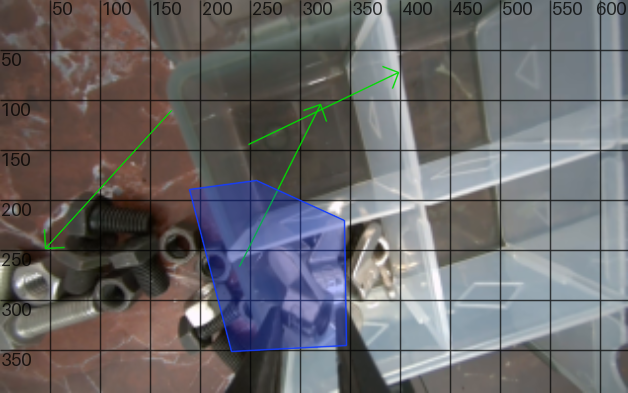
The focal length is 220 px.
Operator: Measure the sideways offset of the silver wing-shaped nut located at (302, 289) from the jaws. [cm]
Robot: left: 0.4 cm
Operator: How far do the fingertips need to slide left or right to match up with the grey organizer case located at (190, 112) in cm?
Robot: left: 4.5 cm
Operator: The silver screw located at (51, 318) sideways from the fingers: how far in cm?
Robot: left: 15.1 cm
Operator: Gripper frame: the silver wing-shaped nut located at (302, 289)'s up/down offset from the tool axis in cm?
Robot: up: 0.6 cm
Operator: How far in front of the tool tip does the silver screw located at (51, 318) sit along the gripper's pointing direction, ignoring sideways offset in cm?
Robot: 2.5 cm
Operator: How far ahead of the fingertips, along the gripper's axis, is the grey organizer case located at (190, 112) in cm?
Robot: 2.6 cm
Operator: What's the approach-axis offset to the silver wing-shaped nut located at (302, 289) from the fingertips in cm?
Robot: 1.2 cm
